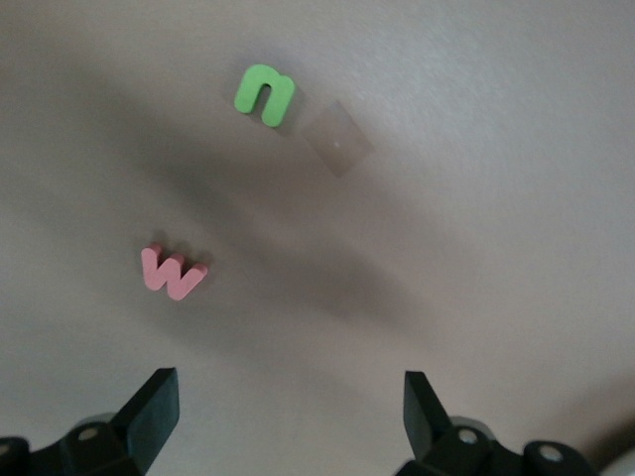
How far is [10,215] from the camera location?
0.217 meters

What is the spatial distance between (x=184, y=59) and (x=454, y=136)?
13.6 centimetres

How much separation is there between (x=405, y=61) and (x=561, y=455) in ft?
0.528

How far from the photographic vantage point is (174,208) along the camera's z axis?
20.8 cm

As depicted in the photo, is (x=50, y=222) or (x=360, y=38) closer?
(x=360, y=38)

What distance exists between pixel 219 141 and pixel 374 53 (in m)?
0.087

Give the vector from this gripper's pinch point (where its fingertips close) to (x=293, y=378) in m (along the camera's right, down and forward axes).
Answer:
(-0.006, 0.026, 0.073)

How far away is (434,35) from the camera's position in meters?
0.173

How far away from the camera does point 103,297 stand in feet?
0.752

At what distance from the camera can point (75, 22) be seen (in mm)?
182

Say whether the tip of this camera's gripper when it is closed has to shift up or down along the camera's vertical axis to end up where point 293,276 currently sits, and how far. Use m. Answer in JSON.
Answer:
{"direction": "up", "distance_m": 0.039}

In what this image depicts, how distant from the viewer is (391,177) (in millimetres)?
195

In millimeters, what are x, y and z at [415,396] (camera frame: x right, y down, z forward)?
(32, 53, 128)

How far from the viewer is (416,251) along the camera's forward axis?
0.206 m

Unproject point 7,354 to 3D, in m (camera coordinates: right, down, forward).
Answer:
(-0.204, 0.075, 0.248)

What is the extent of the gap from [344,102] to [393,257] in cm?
8.4

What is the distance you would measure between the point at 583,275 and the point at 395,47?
0.154 metres

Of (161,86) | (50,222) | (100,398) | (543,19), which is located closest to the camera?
(543,19)

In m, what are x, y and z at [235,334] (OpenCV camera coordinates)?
(-0.051, 0.057, 0.230)

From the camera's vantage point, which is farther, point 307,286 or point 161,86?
point 307,286

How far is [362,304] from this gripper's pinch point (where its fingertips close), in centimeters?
6.8

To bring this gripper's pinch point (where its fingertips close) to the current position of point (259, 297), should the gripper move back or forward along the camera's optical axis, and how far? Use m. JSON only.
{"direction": "forward", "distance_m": 0.057}

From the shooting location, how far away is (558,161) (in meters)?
0.186

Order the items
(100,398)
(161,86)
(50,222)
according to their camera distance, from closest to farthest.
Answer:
1. (161,86)
2. (50,222)
3. (100,398)

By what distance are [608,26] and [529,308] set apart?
0.458 ft

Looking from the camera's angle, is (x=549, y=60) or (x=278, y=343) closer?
(x=549, y=60)

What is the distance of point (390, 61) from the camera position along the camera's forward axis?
17.8 centimetres
